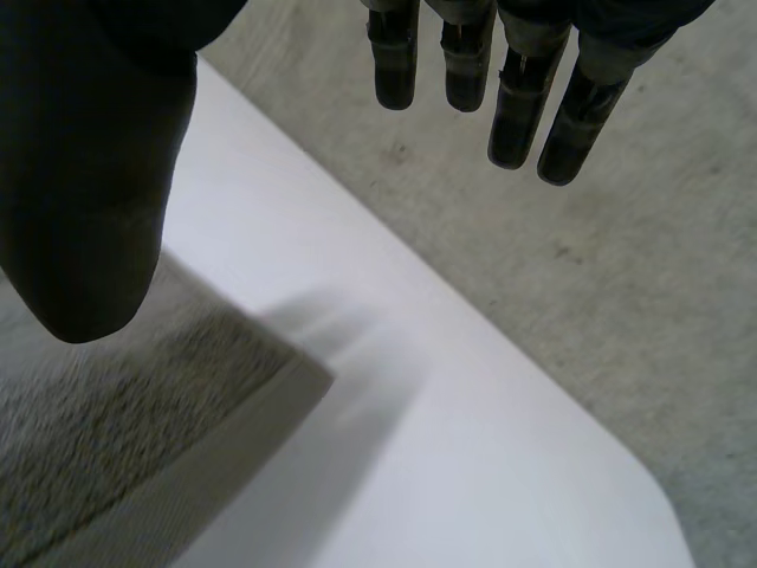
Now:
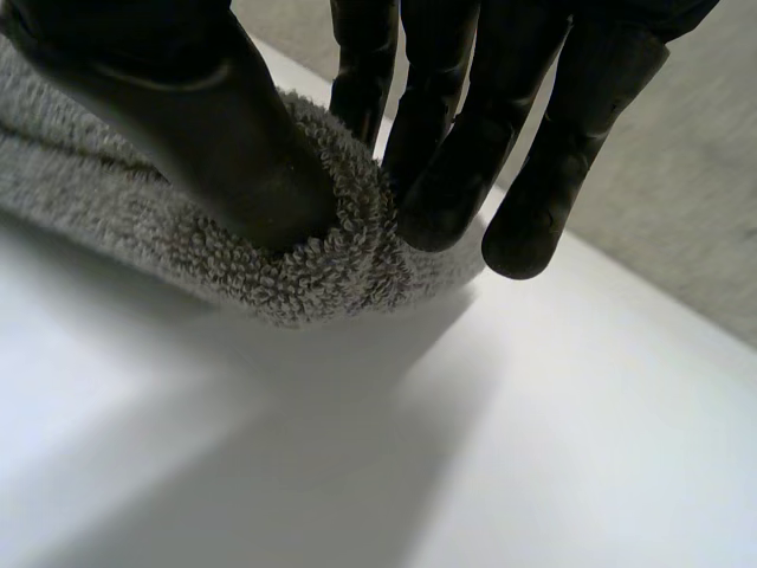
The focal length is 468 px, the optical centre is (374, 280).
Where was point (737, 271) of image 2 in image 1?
[544, 292]
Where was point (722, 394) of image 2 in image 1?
[491, 427]
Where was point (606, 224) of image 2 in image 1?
[424, 222]
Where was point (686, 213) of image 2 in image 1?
[503, 221]
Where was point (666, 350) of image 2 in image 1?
[445, 371]
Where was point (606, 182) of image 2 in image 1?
[428, 175]
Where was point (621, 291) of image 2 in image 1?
[420, 298]
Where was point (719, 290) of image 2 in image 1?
[526, 310]
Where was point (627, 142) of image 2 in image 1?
[454, 133]
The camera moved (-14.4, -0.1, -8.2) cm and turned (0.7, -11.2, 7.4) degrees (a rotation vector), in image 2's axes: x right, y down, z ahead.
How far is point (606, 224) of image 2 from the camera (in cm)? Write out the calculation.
In image 1: (424, 222)
Lens distortion: small
Without the rotation = (424, 222) rotated by (-0.7, 11.2, -7.4) degrees = (511, 213)
Shift in x = 511 - 606 = -95 px
Pixels from centre = 511 - 374 = 137 px
Depth = (focal length · move right - pixels from centre · move ahead) / shift = (468 · (-14.4) - 137 · (-8.2)) / (-95) = (-6739.2 - (-1123.4)) / (-95) = -5615.8 / (-95) = 59.1 cm
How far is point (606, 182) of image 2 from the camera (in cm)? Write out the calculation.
In image 1: (428, 175)
Lens distortion: small
Without the rotation = (428, 175) rotated by (-0.7, 11.2, -7.4) degrees = (509, 165)
Shift in x = 509 - 606 = -97 px
Pixels from centre = 509 - 374 = 135 px
Depth = (focal length · move right - pixels from centre · move ahead) / shift = (468 · (-14.4) - 135 · (-8.2)) / (-97) = (-6739.2 - (-1107)) / (-97) = -5632.2 / (-97) = 58.1 cm
